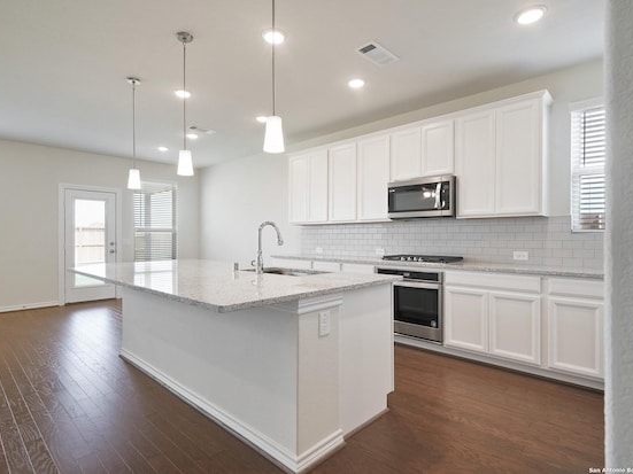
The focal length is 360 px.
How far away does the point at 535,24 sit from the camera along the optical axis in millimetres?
2534

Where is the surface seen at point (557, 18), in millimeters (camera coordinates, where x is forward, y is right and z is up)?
(2465, 1664, 1505)

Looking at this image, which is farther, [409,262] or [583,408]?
[409,262]

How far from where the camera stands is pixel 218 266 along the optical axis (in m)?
3.13

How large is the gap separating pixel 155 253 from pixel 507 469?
690 centimetres

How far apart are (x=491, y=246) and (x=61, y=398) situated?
3961 millimetres

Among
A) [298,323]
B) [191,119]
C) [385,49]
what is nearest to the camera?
[298,323]

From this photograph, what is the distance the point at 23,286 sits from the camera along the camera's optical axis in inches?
221

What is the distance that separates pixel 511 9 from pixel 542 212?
5.47ft

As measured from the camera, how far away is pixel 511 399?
2.58 m

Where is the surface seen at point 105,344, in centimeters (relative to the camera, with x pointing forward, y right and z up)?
(389, -229, -117)

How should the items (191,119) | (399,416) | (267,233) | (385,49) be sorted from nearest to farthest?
(399,416) → (385,49) → (191,119) → (267,233)

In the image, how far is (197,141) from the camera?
5.62 metres

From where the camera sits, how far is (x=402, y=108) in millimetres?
4181

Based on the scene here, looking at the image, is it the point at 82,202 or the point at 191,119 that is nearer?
the point at 191,119

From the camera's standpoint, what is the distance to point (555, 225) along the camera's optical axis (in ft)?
10.7

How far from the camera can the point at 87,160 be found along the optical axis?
6218 millimetres

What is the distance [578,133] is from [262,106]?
3151 mm

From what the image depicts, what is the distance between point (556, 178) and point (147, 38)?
3.63 meters

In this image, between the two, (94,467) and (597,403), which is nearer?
(94,467)

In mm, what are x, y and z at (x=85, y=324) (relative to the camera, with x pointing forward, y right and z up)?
(4787, -3082, -1165)

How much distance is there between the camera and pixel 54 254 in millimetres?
5887

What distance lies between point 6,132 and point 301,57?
4690 mm
